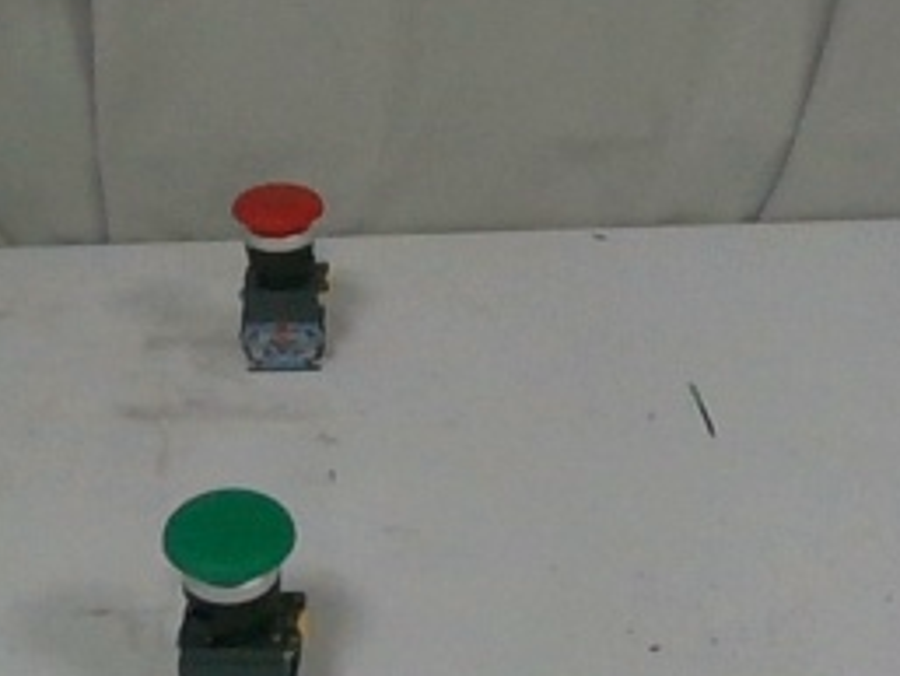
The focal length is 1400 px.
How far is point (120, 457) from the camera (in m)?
0.559
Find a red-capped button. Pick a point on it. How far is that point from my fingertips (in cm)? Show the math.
Where the fingertips would meet: at (420, 631), depth ≈ 10.0 cm
Red-capped button: at (274, 211), depth ≈ 57.6 cm
Forward = object depth - fingertip depth = 57.6 - 10.0 = 47.6 cm
Right of the fingertips ≈ -2.3 cm
Down from the fingertips ≈ -6.6 cm
Total distance = √(forward² + right² + down²) = √(47.6² + (-2.3)² + (-6.6)²) = 48.1 cm
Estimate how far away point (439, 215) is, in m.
0.699
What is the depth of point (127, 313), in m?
0.654
